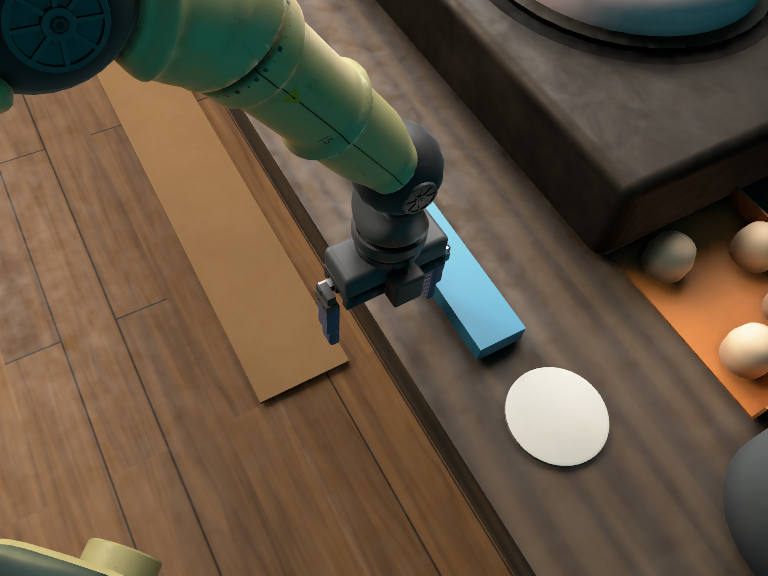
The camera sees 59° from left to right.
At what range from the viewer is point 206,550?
1.402m

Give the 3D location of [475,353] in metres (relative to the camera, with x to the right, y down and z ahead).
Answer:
(0.100, 0.072, 0.749)

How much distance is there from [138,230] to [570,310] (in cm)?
135.5

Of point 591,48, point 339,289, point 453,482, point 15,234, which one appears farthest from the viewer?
point 15,234

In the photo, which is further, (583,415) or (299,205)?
(299,205)

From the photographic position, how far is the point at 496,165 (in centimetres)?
91.2

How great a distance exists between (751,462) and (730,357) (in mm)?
137

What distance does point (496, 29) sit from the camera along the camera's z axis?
33.85 inches

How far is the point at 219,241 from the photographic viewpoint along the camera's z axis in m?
1.799

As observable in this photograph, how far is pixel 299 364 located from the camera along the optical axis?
5.325 feet

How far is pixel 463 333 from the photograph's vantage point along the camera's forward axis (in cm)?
75.7

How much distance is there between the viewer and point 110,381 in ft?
5.206

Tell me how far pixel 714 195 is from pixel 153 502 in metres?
1.218

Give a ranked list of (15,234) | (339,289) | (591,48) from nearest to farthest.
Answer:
(339,289) < (591,48) < (15,234)

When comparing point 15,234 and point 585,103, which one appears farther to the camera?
point 15,234

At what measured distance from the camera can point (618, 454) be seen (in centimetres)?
70.6

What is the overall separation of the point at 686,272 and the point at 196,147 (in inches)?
59.78

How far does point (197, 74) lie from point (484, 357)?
498 mm

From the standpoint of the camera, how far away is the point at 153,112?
80.09 inches

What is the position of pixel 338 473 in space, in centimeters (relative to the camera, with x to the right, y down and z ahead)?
(-10.0, 40.8, 150.4)

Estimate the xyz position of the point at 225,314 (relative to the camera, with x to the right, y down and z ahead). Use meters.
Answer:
(-0.390, 0.065, 1.683)

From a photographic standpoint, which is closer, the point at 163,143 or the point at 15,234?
the point at 15,234

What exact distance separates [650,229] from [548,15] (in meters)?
0.297
